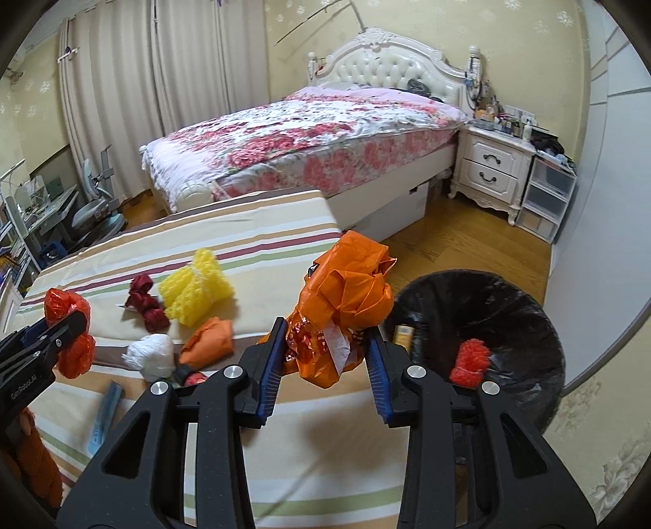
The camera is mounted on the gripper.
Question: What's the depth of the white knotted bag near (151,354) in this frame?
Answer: 155 mm

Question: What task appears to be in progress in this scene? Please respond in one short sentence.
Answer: Crumpled items appear to be being cleared from a striped surface into a bin.

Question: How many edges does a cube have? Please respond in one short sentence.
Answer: A cube has twelve edges.

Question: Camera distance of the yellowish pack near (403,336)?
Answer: 298 mm

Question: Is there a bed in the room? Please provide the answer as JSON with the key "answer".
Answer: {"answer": "yes"}

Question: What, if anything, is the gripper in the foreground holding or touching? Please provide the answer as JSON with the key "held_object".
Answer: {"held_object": "crumpled orange plastic wrapper"}

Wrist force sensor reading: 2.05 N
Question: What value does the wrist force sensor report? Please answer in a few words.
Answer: 2.05 N

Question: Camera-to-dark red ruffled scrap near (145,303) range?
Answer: 202 mm

